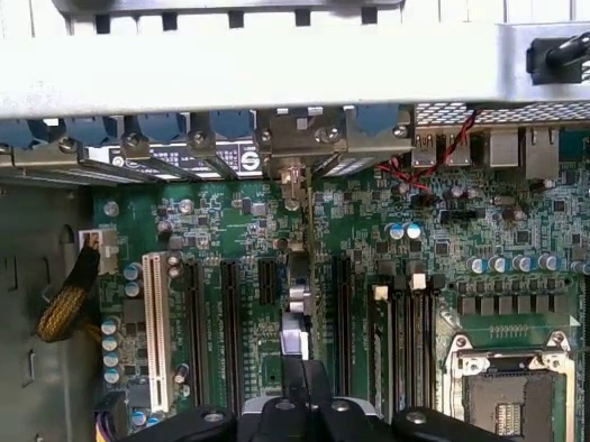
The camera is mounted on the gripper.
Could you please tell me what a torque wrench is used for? It is used to tighten a bolt or nut to a set torque.
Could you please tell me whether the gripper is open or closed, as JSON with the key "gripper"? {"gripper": "closed"}
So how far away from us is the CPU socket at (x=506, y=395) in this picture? ~25.3 cm.
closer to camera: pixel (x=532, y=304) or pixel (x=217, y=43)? Pixel (x=217, y=43).
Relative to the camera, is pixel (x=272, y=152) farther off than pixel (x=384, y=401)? No.
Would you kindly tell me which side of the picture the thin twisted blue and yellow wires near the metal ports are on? Right of centre, but they're red and black.
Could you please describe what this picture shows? A robot gripper reaches into an open computer case, over a motherboard with expansion slots, memory slots and a processor socket.
